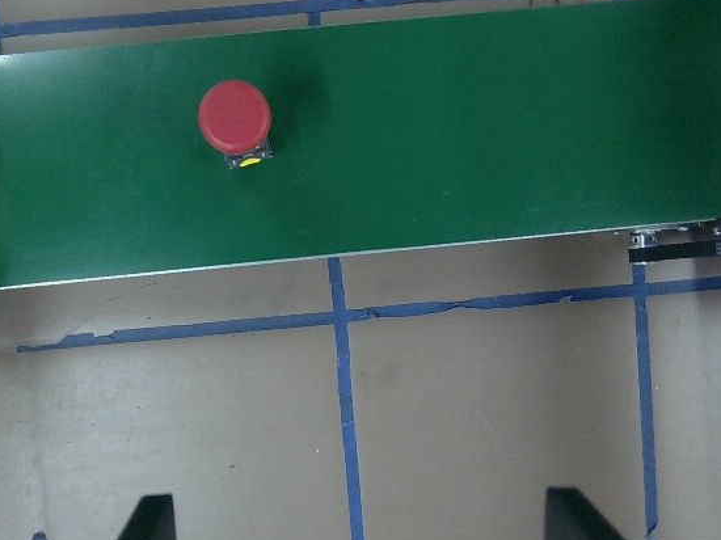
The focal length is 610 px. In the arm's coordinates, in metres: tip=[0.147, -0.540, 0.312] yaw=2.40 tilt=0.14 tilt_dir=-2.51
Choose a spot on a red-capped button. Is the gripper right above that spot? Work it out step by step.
Red-capped button: pixel (232, 115)
Spot straight below the gripper: (317, 368)
Offset right in the image: about -0.049 m
Offset up in the image: about 0.157 m
Image right, in the arm's axes = (cos(yaw), sin(yaw)) = (cos(2.40), sin(2.40)) = (-0.737, 0.675)
Image up, in the arm's axes = (-sin(yaw), cos(yaw)) = (-0.675, -0.737)
Move = offset right * image right + offset up * image up = -0.049 * (-0.737, 0.675) + 0.157 * (-0.675, -0.737) = (-0.070, -0.149) m
Goal = tip + move = (0.147, -0.540) + (-0.070, -0.149) = (0.077, -0.689) m
Distance to move = sqrt((-0.070)^2 + (-0.149)^2) = 0.165 m
Lined up (within 0.02 m)? 0.165 >= 0.02, so no
